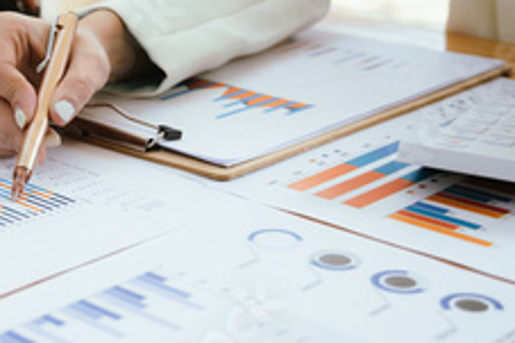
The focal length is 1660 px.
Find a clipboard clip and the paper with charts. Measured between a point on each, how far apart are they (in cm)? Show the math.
Clipboard clip: at (119, 132), depth ≈ 104.0 cm
Paper with charts: at (293, 94), depth ≈ 111.9 cm
Gap across the image ≈ 12.2 cm
Depth gap = 111.9 - 104.0 = 7.9 cm
Distance = √(gap across the image² + depth gap²) = √(12.2² + 7.9²) = 14.5 cm
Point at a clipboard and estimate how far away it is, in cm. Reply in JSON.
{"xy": [239, 169], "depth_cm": 99.0}
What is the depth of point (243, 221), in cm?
92.9
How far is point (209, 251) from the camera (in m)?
0.896
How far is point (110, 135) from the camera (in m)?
1.048
